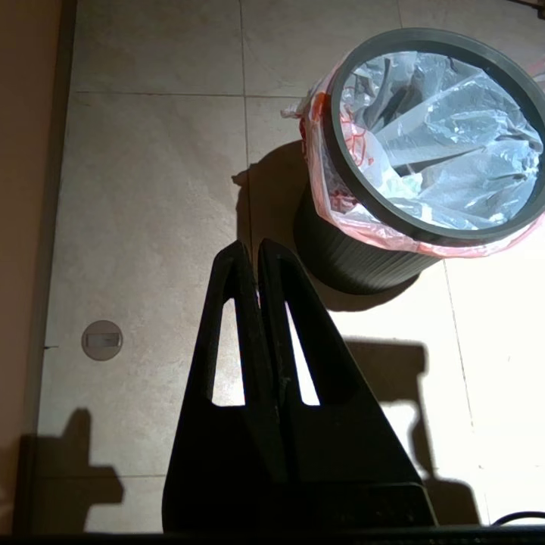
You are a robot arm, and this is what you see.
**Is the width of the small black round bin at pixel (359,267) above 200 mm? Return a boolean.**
true

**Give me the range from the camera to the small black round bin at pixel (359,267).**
0.636 m

